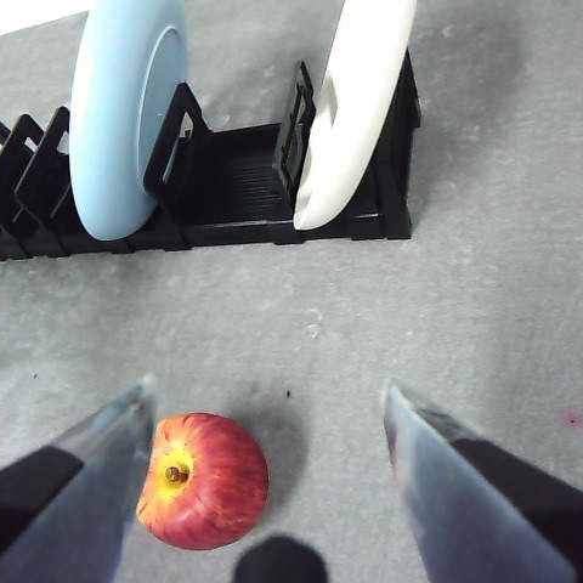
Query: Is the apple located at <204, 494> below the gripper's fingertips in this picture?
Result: yes
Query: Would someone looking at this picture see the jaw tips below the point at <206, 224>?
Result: yes
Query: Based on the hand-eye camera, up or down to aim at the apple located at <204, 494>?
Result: down
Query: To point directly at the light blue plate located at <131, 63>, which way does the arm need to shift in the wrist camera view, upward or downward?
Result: up
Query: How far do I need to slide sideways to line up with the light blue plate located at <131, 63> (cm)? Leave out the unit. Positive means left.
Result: 8.0
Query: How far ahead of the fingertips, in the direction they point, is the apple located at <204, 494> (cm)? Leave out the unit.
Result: 9.8
